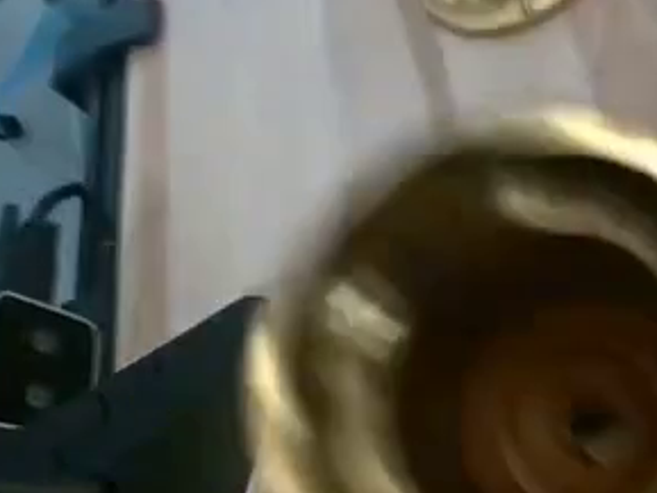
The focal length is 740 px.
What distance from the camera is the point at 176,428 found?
0.236 ft

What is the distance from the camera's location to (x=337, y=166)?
26.0 cm

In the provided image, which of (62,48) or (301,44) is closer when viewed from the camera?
(301,44)

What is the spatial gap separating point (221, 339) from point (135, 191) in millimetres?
227

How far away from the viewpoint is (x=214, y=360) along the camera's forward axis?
0.085 m

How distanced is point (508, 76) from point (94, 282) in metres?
0.173

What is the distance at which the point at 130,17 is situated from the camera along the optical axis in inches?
13.49

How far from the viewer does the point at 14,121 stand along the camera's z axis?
181.9 cm

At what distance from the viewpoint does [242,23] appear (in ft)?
1.032

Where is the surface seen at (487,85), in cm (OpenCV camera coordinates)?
(5.4, -5.4, 24.3)

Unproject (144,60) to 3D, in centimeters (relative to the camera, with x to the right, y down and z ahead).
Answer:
(-8.2, -8.4, 33.7)

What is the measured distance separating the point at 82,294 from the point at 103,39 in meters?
0.124

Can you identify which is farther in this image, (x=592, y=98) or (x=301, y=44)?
(x=301, y=44)

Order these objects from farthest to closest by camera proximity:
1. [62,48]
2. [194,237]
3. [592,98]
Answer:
[62,48]
[194,237]
[592,98]

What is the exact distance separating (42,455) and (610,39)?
21.5 centimetres

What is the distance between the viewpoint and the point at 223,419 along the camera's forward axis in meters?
0.086

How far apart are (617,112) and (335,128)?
99 mm

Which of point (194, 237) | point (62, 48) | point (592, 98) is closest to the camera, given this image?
point (592, 98)

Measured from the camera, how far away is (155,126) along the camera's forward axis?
0.315 m

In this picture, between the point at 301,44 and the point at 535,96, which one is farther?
the point at 301,44

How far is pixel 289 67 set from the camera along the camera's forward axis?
0.291 m

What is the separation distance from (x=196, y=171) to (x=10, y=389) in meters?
0.104

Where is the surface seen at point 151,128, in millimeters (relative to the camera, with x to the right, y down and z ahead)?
(-74, -50, 316)
